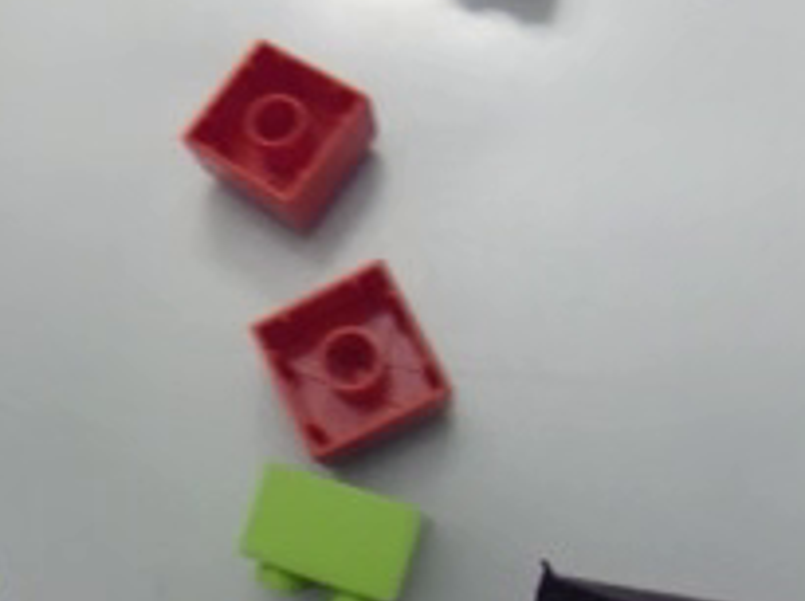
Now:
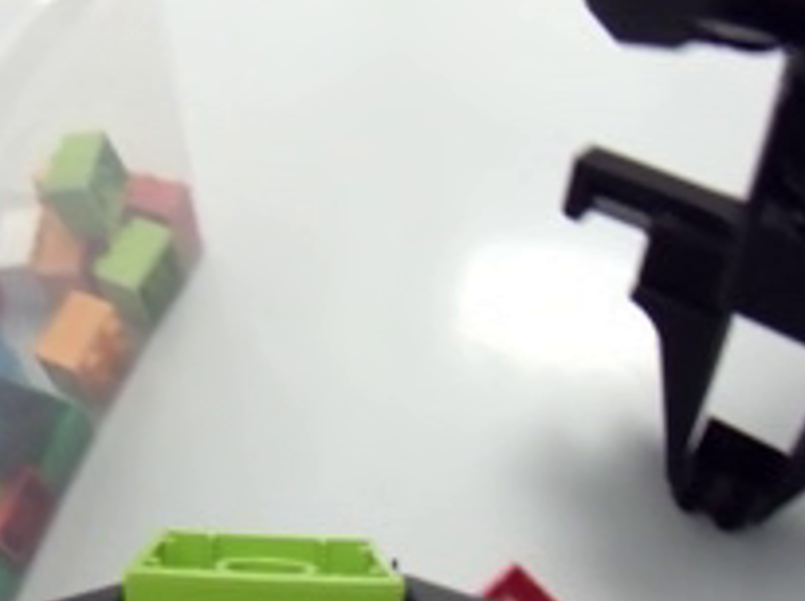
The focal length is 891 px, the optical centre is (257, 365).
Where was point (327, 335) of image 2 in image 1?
out of view
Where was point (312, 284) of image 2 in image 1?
out of view
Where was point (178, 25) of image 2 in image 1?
out of view
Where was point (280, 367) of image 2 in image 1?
out of view
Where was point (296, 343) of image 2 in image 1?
out of view
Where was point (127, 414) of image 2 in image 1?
out of view
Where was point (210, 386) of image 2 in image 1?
out of view
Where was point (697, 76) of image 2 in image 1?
out of view
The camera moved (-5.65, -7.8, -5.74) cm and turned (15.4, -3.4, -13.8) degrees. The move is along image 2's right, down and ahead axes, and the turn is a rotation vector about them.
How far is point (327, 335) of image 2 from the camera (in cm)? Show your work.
Match in image 1: out of view, so can't triangulate
Depth ~ 35.5 cm
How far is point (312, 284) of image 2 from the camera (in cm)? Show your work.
Match in image 1: out of view, so can't triangulate
Depth ~ 37.0 cm
